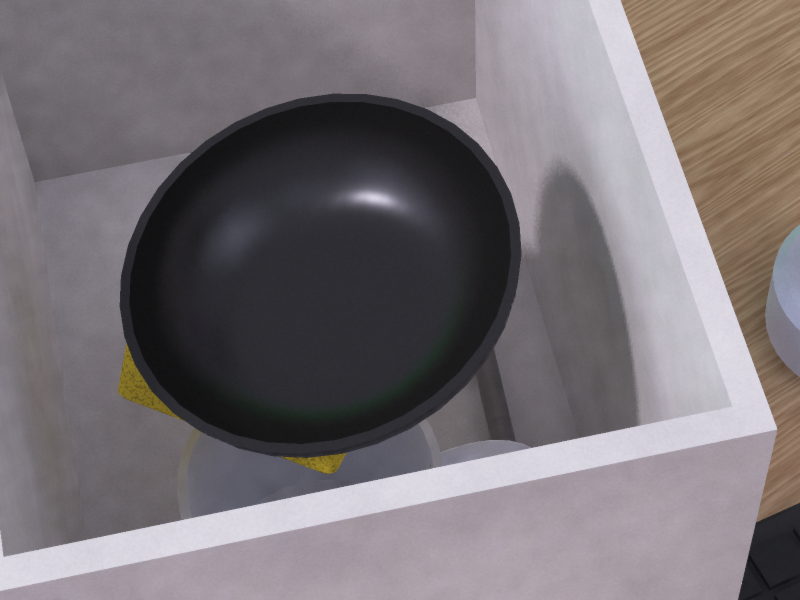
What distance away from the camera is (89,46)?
776mm

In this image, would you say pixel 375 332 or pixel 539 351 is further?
pixel 539 351

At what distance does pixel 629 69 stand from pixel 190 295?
0.496 ft

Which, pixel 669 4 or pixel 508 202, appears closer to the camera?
pixel 508 202

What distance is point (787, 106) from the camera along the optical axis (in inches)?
33.31

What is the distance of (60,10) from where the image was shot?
2.483 feet

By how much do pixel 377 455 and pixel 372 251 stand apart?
0.383ft

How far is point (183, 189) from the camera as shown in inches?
24.79

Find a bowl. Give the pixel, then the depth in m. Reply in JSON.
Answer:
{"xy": [321, 275], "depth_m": 0.630}

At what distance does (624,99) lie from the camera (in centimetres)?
57.0

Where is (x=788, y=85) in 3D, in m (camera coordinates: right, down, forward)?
(0.160, -0.088, 0.852)

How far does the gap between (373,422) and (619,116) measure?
11.2 centimetres

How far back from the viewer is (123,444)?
766 millimetres

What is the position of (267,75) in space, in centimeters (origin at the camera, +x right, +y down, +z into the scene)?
(-5.2, -8.8, 81.1)

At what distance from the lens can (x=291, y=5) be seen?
0.781 m

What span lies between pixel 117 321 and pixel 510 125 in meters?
0.168

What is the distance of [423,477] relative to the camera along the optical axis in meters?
0.508
